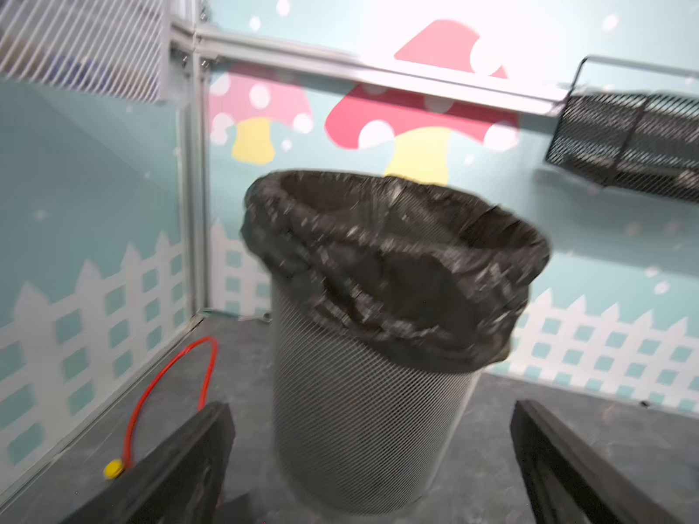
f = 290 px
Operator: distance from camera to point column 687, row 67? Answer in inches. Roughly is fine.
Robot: 14
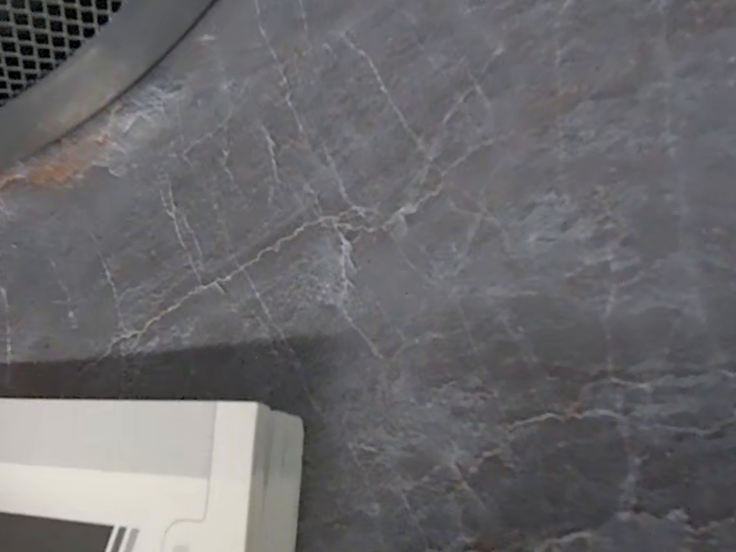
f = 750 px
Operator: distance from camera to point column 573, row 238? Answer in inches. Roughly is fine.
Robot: 5
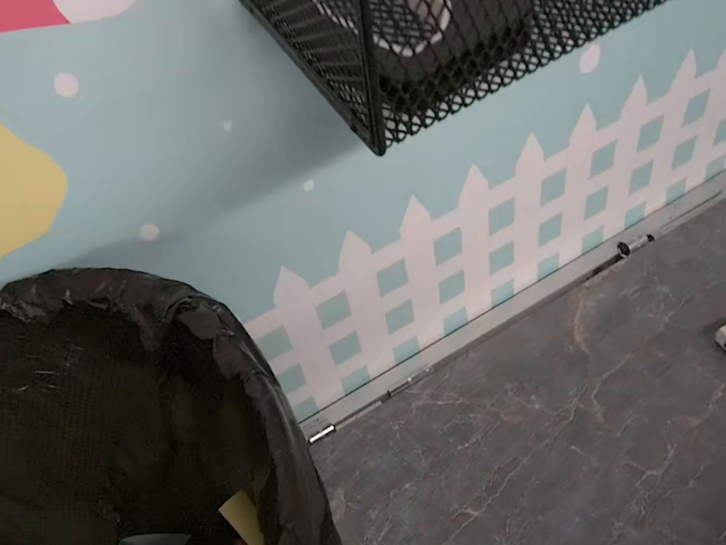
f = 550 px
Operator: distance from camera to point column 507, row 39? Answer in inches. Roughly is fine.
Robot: 8
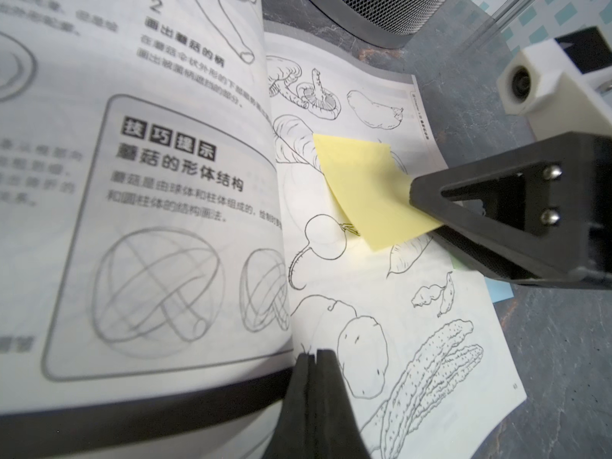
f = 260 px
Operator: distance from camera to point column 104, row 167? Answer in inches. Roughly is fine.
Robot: 3
